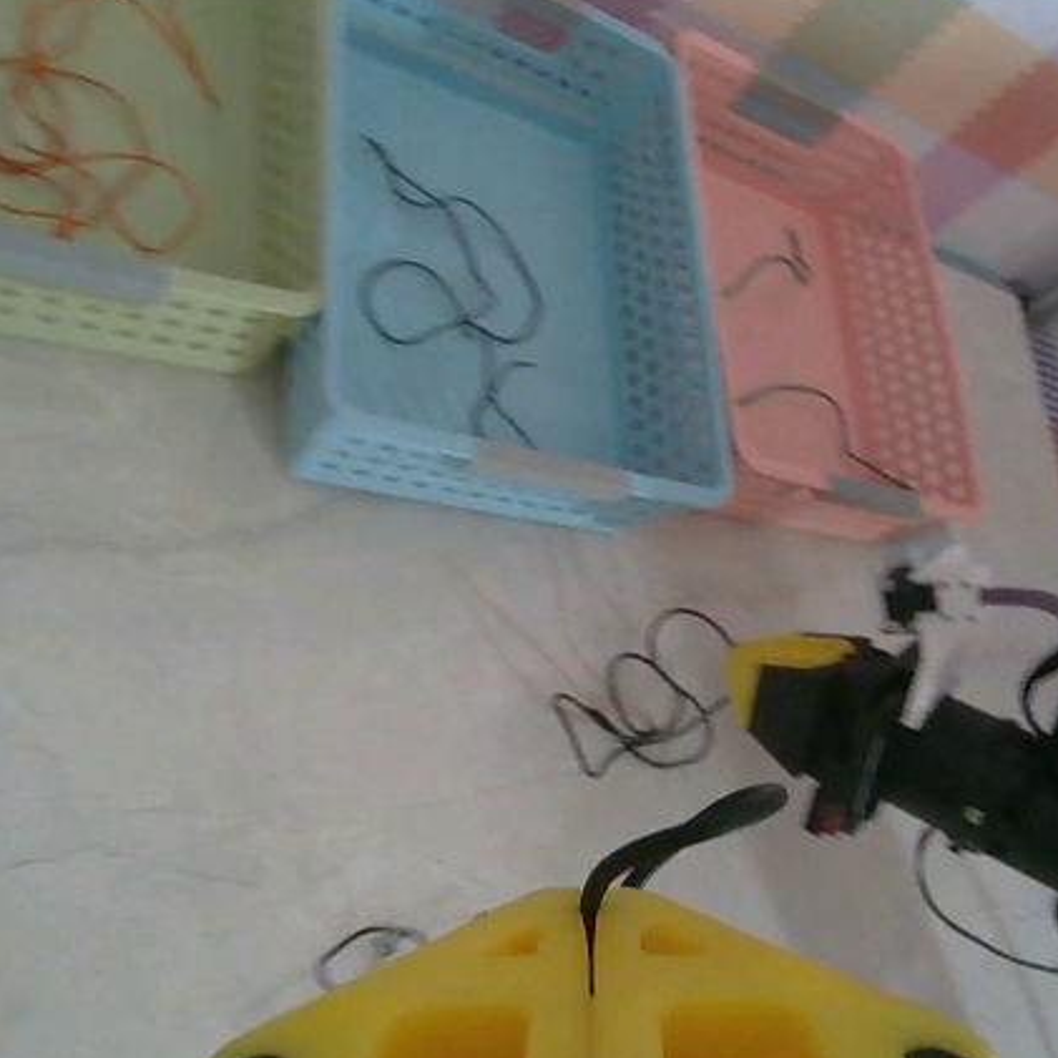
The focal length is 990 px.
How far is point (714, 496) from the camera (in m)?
0.481
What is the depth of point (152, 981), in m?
0.359
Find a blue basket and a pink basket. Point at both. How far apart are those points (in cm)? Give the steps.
Blue basket: pixel (561, 134), depth ≈ 61.1 cm
Pink basket: pixel (858, 335), depth ≈ 70.3 cm
Offset in the image plane ≈ 23.4 cm
Depth offset = 70.3 - 61.1 = 9.2 cm
Distance = √(offset in the image plane² + depth offset²) = √(23.4² + 9.2²) = 25.1 cm
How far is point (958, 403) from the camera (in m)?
0.634
